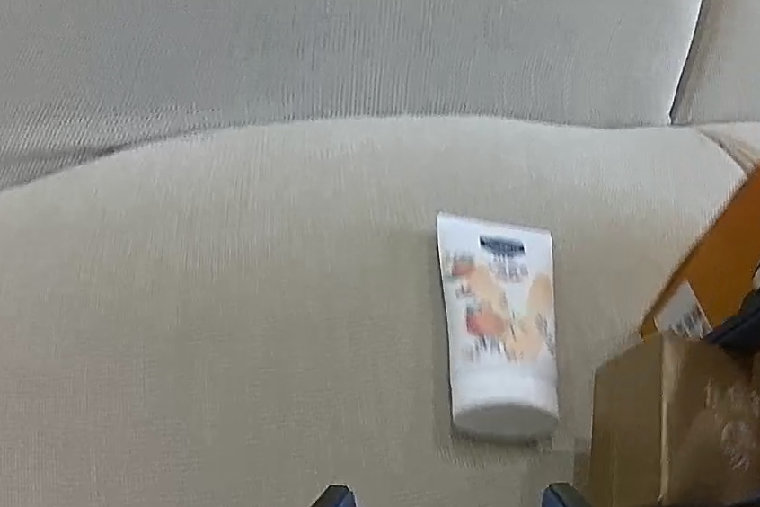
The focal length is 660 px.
If the image is split into two equal columns numbered 0 and 1 from the left, which holds the white printed tube at (x=501, y=325), column 0 or column 1?
column 1
If the gripper is at the image centre, which way, right or left, must it move in the image to get away from the white printed tube at (x=501, y=325)?
left
